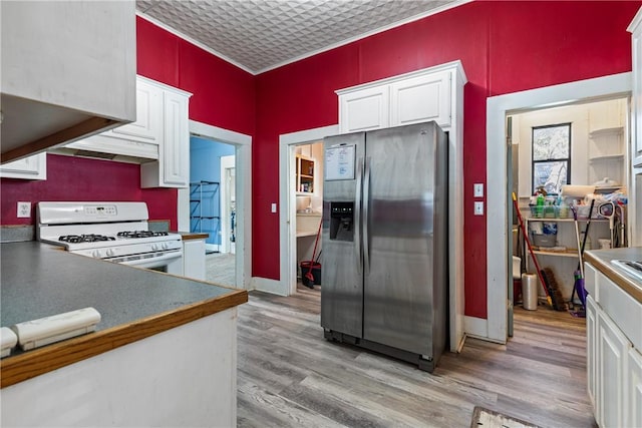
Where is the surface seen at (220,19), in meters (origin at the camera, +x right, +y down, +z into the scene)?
(-0.98, -1.90, 2.98)

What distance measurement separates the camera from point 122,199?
2.84 m

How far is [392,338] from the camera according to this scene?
7.40 feet

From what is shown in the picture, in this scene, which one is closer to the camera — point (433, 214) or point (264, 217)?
point (433, 214)

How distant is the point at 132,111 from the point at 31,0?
0.69 feet

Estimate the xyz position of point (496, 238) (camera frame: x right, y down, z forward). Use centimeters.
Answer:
(148, 20, 258)

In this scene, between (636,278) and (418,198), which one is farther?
(418,198)

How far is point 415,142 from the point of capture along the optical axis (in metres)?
2.17

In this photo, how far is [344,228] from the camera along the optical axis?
8.22 feet

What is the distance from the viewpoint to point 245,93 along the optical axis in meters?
4.03

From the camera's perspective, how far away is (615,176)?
3.44m

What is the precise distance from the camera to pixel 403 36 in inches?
119

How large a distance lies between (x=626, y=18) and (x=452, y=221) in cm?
183

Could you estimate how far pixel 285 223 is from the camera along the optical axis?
389 centimetres

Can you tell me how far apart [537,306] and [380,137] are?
2.83 metres

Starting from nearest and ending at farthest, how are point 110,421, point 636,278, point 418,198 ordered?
point 110,421, point 636,278, point 418,198

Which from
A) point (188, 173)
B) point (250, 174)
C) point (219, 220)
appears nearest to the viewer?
point (188, 173)

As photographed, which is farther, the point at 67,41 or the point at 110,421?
the point at 110,421

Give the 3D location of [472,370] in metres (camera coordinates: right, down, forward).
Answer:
(1.06, 1.09, 2.14)

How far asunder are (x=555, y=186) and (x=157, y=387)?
4558 millimetres

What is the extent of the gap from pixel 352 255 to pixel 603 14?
8.37 ft

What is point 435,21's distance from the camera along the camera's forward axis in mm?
2867

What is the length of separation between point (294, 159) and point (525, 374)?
3.13 m
